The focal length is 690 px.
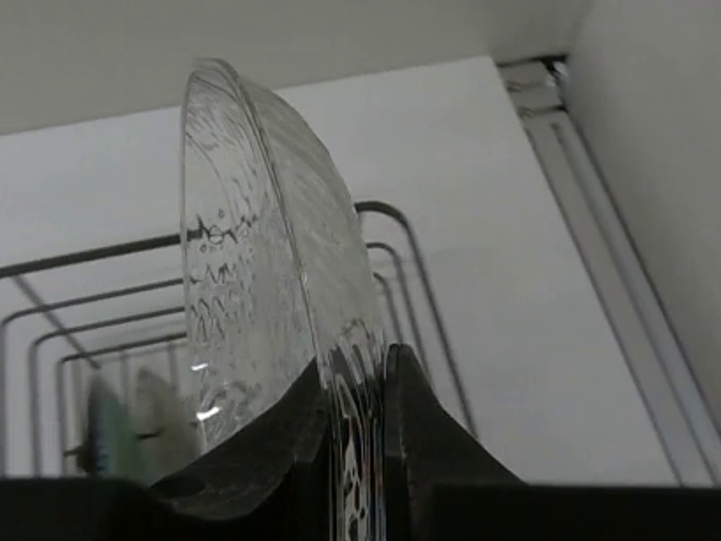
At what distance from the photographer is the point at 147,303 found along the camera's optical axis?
19.49 inches

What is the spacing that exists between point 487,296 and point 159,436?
245 mm

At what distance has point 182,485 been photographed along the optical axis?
0.07 m

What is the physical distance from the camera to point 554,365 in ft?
1.58

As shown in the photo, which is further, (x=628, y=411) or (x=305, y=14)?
(x=305, y=14)

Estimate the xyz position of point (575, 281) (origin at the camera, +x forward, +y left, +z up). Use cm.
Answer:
(51.3, -16.2, -0.8)

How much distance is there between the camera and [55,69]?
0.51 m

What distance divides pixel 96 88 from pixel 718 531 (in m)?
0.57

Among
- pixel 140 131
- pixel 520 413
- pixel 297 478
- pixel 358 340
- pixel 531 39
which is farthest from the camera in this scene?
pixel 531 39

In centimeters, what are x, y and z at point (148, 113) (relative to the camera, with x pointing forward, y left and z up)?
(56.8, 17.1, 12.7)

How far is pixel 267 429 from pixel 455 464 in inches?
1.09

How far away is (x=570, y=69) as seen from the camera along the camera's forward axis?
629mm

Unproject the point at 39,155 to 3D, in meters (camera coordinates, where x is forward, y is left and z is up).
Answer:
(0.546, 0.248, 0.089)

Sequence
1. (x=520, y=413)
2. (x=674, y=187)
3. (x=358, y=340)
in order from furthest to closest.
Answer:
(x=674, y=187) → (x=520, y=413) → (x=358, y=340)

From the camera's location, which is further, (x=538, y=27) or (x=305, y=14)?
(x=538, y=27)

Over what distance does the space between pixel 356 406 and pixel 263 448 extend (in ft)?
0.08

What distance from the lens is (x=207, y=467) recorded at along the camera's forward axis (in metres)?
0.08

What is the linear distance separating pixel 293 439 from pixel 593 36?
1.908 feet

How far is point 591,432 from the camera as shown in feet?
1.51

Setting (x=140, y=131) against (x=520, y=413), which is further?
(x=140, y=131)

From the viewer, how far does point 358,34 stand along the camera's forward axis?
54.8cm

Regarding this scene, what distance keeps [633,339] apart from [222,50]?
37.7 cm

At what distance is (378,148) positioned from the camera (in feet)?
1.84
